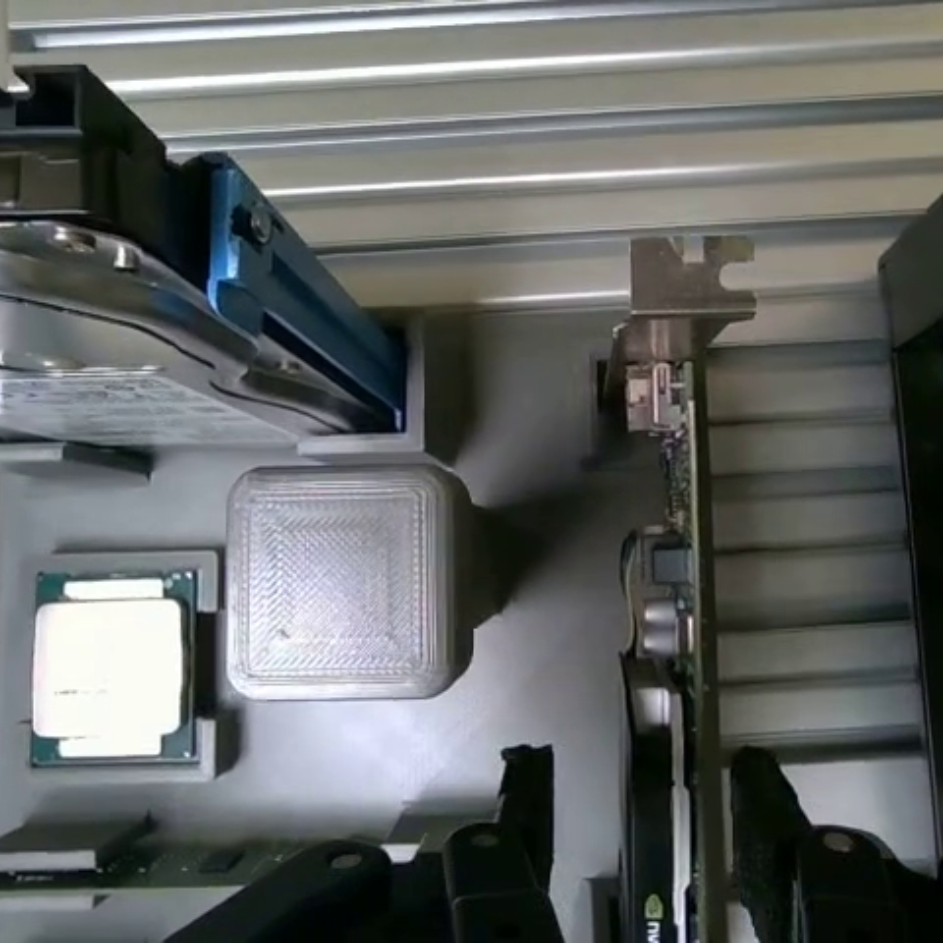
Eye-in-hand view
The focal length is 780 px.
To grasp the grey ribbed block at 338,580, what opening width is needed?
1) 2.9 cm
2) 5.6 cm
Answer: 1
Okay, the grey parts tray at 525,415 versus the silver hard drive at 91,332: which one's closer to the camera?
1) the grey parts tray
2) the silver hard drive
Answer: 2
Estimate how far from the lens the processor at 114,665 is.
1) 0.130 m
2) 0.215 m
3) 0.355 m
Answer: 2
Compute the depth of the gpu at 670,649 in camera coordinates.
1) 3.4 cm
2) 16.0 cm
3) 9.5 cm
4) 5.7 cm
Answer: 2
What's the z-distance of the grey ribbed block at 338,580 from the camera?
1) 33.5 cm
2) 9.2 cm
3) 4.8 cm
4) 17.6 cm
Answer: 2
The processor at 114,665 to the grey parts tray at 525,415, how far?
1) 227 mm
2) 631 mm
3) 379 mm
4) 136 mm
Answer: 4
